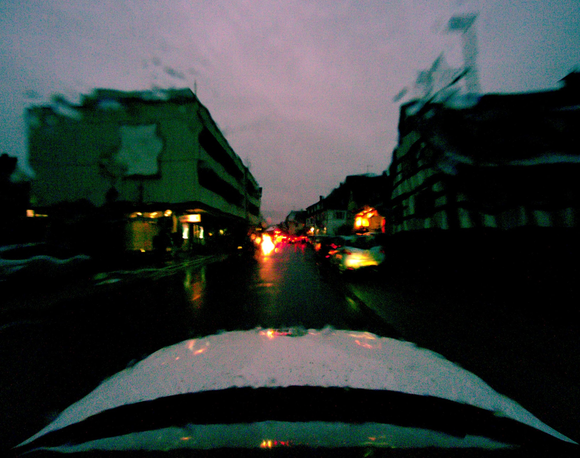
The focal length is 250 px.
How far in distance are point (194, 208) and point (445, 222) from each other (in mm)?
15433

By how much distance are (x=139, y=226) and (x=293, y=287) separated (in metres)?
14.1

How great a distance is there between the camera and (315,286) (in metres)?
7.47

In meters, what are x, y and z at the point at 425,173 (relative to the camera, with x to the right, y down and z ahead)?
(6.77, -2.73, 12.70)

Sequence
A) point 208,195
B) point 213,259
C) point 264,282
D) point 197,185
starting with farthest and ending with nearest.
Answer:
point 208,195
point 197,185
point 213,259
point 264,282

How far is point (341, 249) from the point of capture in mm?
8602

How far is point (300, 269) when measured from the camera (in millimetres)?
10921

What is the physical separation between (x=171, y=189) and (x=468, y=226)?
17711 mm

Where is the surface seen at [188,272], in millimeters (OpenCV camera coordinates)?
(-5051, 2145, 12290)

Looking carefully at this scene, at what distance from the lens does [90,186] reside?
59.5 feet

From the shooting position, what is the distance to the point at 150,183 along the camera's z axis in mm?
18007

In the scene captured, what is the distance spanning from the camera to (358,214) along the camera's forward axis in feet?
106

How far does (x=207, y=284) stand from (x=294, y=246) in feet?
127

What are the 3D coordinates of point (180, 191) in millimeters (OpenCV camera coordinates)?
(-7909, -2630, 17920)

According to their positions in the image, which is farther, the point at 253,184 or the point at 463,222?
the point at 253,184

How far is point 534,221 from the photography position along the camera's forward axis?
9.99 meters

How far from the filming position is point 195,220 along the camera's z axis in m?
18.3

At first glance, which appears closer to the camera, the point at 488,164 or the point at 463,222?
the point at 488,164

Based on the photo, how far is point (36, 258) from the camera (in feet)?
27.7

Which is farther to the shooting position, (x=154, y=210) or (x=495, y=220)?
(x=154, y=210)

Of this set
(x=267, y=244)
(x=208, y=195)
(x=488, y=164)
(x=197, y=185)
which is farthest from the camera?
(x=267, y=244)

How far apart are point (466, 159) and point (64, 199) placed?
24.2 meters

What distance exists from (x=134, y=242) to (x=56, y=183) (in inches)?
322
